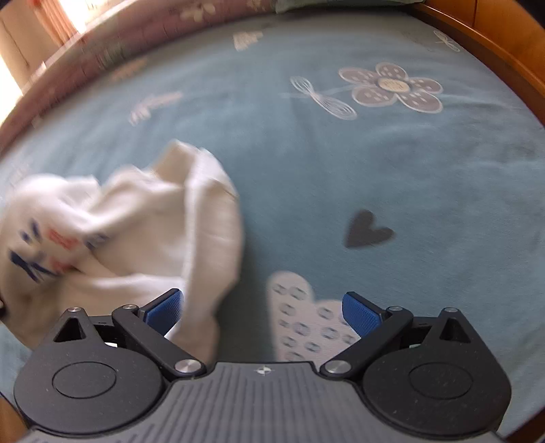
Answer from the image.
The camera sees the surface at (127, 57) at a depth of 637 millimeters.
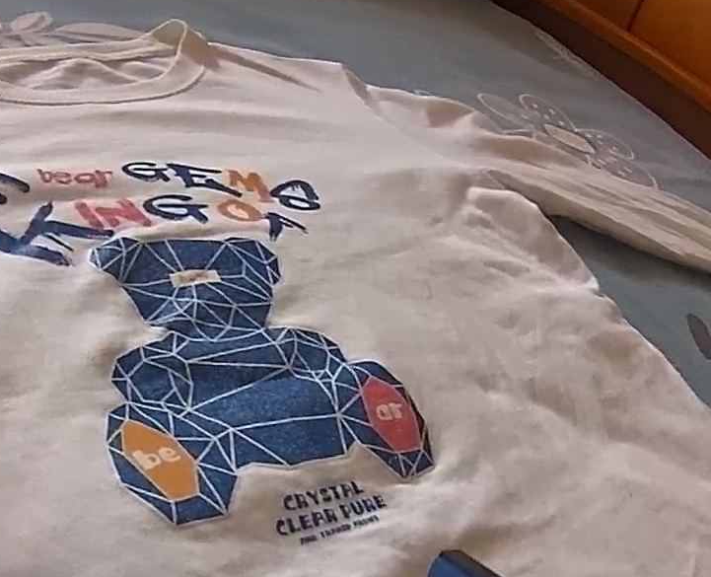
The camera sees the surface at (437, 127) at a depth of 472 millimeters.
